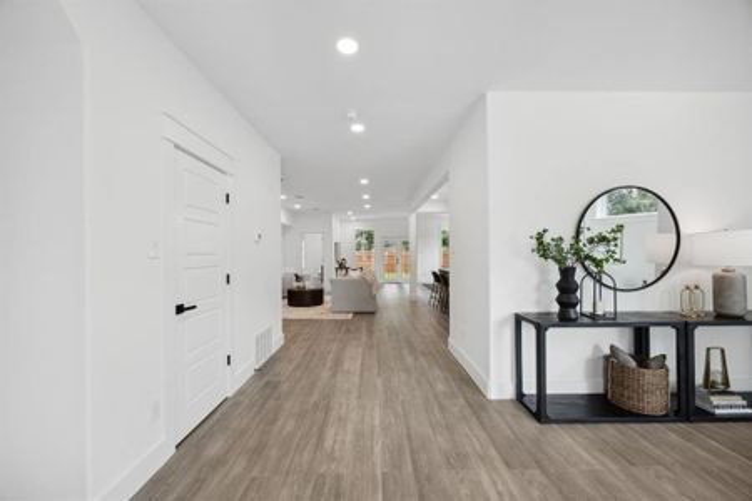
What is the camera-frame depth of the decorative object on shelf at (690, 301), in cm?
284.4
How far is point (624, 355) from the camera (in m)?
2.738
